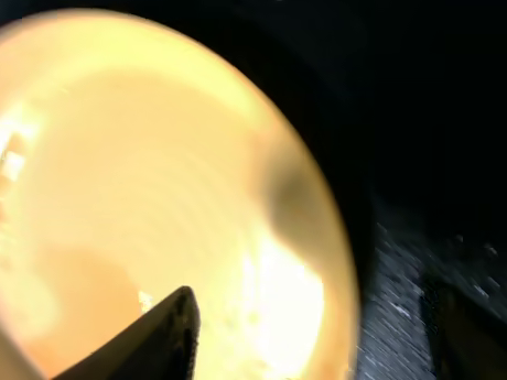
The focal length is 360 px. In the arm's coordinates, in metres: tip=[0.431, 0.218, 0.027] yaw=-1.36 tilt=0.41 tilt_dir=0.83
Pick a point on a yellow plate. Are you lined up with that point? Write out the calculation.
Yellow plate: pixel (140, 182)
Going straight down, the gripper lands at: (321, 272)
Gap right in the picture ~ -0.071 m
Gap up in the picture ~ 0.030 m
Picture right, in the arm's axes = (cos(yaw), sin(yaw)) = (cos(-1.36), sin(-1.36)) = (0.209, -0.978)
Picture up, in the arm's axes = (-sin(yaw), cos(yaw)) = (0.978, 0.209)
Move = gap right * picture right + gap up * picture up = -0.071 * (0.209, -0.978) + 0.030 * (0.978, 0.209) = (0.015, 0.076) m
Target = tip + move = (0.431, 0.218) + (0.015, 0.076) = (0.446, 0.294) m
Length of the move = sqrt(0.015**2 + 0.076**2) = 0.077 m
Lined up (within 0.02 m)? 0.077 >= 0.02, so no
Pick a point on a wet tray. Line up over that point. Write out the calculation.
Wet tray: pixel (392, 271)
Going straight down, the gripper lands at: (321, 272)
Gap right in the picture ~ 0.024 m
Gap up in the picture ~ 0.003 m
Picture right, in the arm's axes = (cos(yaw), sin(yaw)) = (cos(-1.36), sin(-1.36)) = (0.209, -0.978)
Picture up, in the arm's axes = (-sin(yaw), cos(yaw)) = (0.978, 0.209)
Move = gap right * picture right + gap up * picture up = 0.024 * (0.209, -0.978) + 0.003 * (0.978, 0.209) = (0.008, -0.023) m
Target = tip + move = (0.431, 0.218) + (0.008, -0.023) = (0.439, 0.195) m
Length of the move = sqrt(0.008**2 + (-0.023)**2) = 0.024 m
Lined up already (within 0.02 m)? 0.024 >= 0.02, so no
